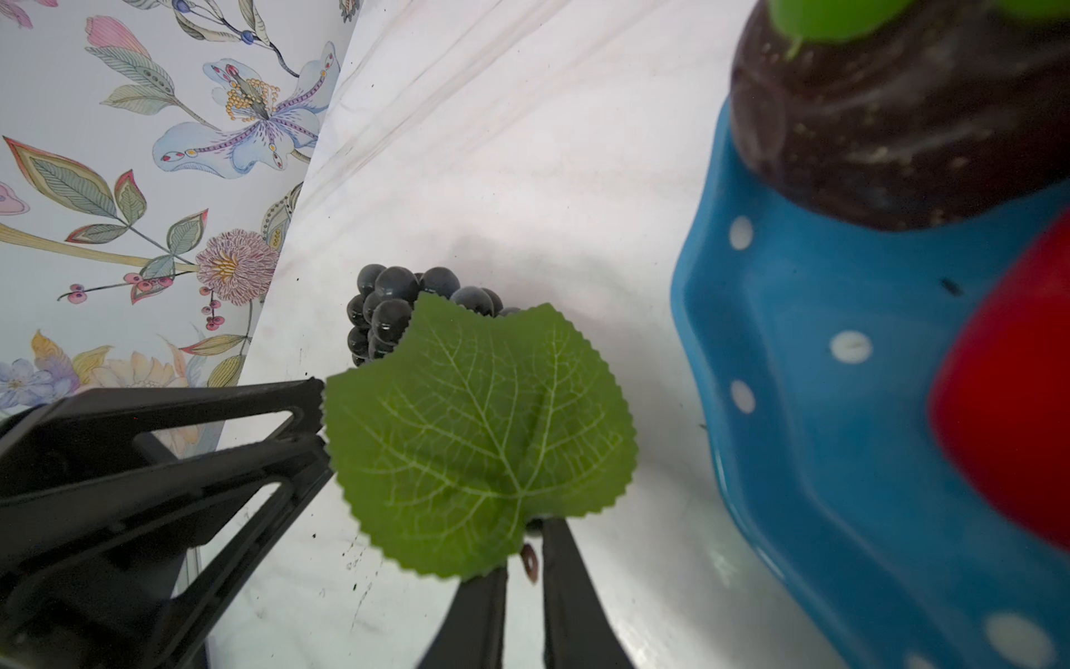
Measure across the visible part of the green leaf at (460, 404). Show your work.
Actual size ≈ 5.3 cm
Opposite edges: (412, 317), (525, 521)
Apparent size = √((525 − 412)² + (521 − 317)²) = 233 px
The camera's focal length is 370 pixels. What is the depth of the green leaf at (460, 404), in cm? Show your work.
Distance from the camera = focal length × actual size ÷ apparent size = 370 × 5.3 ÷ 233 = 8.4 cm
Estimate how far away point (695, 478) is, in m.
0.11
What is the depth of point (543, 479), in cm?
7.8
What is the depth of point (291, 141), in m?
0.47
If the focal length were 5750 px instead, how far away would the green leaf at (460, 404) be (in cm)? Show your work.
Distance from the camera = focal length × actual size ÷ apparent size = 5750 × 5.3 ÷ 233 = 130.8 cm
